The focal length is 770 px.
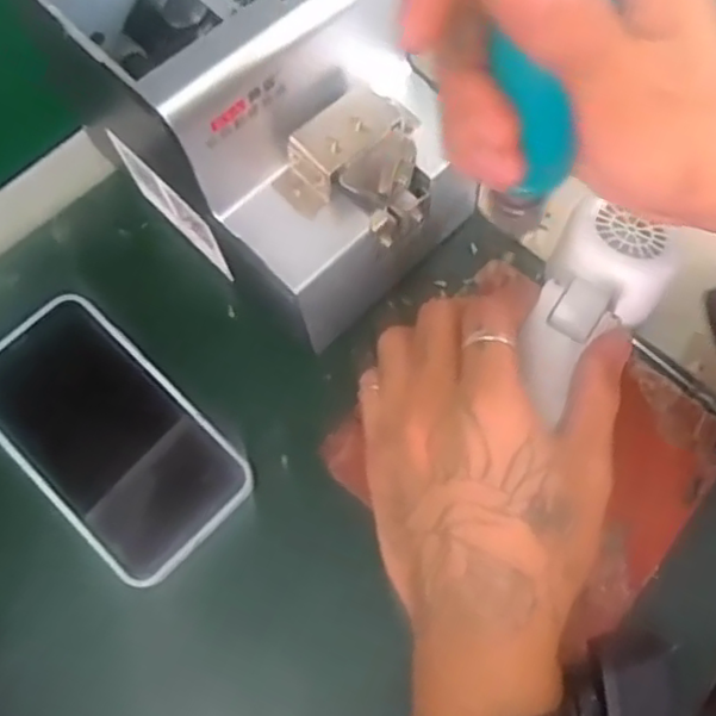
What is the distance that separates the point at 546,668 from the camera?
0.266 metres

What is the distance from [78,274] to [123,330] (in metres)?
0.040

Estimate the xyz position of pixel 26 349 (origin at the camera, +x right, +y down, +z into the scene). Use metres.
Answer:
(-0.164, -0.005, 0.404)

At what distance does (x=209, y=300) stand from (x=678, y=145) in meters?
0.271

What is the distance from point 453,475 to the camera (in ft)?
0.906

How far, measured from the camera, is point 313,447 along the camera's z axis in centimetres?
38.7

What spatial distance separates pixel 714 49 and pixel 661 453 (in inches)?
7.34

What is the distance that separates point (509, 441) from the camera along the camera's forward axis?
0.891 ft

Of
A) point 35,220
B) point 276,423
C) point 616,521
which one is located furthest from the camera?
point 35,220

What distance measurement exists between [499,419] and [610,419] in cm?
5.7

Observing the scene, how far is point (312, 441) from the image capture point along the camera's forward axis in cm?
38.8

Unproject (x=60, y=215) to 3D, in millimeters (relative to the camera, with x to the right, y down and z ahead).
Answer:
(-158, -78, 428)

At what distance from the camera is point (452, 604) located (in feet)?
0.911

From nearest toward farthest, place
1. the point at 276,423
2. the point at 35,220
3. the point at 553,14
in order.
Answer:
the point at 553,14
the point at 276,423
the point at 35,220

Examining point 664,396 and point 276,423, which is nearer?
point 664,396

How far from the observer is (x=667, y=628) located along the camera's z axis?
337 millimetres

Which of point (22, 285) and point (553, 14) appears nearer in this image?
point (553, 14)

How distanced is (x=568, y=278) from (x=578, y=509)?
0.122 metres

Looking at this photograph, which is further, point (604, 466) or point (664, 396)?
point (664, 396)

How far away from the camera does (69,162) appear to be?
444 millimetres

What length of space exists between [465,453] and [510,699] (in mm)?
84

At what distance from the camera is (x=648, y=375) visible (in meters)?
0.342

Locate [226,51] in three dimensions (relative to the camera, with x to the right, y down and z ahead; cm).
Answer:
(-4.9, -11.7, 29.4)
